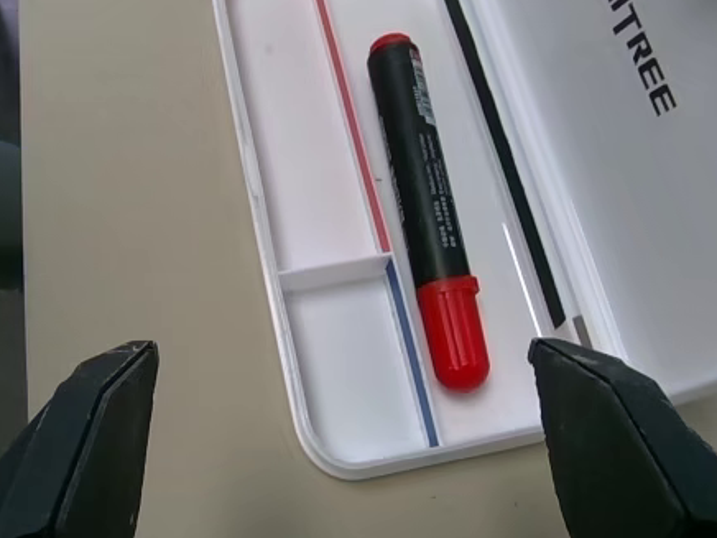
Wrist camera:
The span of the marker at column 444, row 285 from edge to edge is 0.017 metres.
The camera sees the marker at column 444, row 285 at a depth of 0.195 metres.
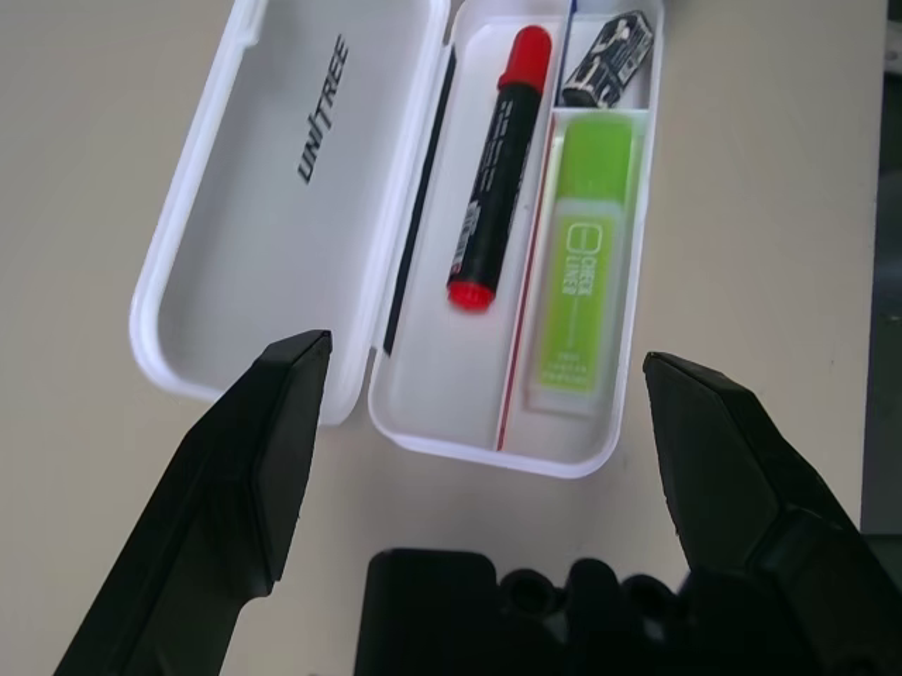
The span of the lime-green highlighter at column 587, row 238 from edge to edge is 0.026 metres.
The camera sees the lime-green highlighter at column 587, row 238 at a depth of 0.200 metres.
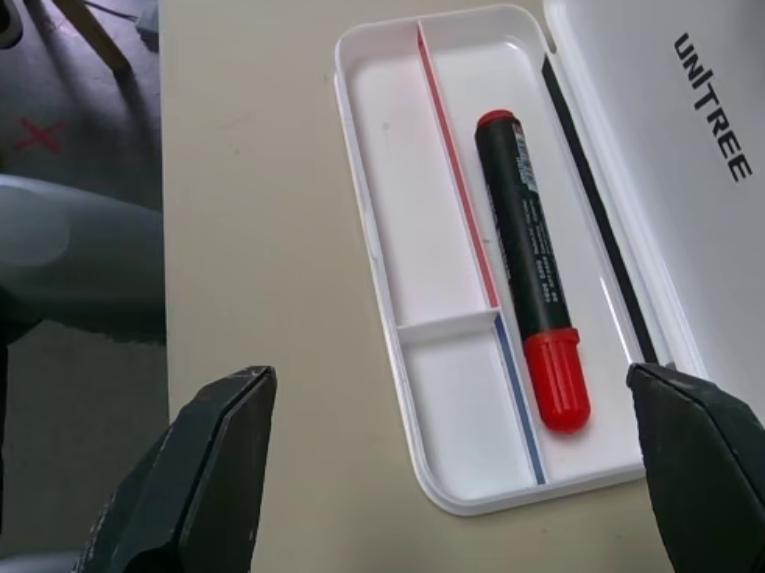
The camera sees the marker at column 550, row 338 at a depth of 0.203 metres.
